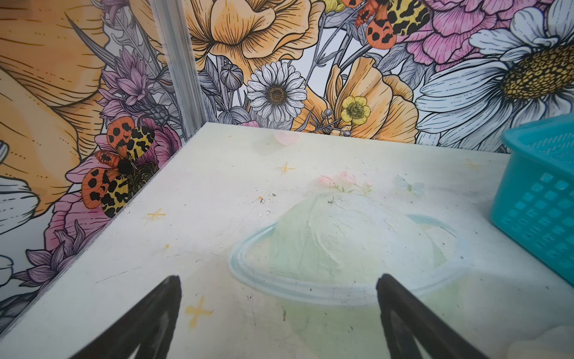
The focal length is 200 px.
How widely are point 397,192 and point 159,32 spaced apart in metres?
0.473

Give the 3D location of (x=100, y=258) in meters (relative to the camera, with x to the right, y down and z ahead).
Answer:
(-0.196, 0.088, 0.220)

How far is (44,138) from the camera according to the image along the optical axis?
22.2 cm

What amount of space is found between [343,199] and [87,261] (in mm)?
313

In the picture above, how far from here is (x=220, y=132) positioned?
0.426 meters

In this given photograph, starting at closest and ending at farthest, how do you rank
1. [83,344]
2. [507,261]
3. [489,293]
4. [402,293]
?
[402,293] → [83,344] → [489,293] → [507,261]

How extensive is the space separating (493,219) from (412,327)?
295mm

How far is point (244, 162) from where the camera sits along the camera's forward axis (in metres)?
0.352

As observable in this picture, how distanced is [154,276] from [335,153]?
0.318 meters

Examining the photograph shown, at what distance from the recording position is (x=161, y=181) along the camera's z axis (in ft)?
1.023

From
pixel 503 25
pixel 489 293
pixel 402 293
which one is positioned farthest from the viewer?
pixel 503 25

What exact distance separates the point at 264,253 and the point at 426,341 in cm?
18.1

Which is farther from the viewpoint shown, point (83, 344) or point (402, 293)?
point (83, 344)

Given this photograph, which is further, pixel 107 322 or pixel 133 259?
pixel 133 259

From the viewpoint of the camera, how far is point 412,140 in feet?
1.423

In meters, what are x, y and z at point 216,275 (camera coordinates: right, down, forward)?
(-0.065, 0.100, 0.208)

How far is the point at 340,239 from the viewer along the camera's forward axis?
24.2 cm

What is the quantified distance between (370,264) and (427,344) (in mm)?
173

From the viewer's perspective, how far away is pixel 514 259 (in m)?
0.226

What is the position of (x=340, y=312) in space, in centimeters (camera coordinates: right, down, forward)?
(5.6, 12.0, 18.6)

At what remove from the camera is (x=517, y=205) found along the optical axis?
22.5 cm

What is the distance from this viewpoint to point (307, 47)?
1.219ft

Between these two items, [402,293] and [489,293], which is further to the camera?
[489,293]
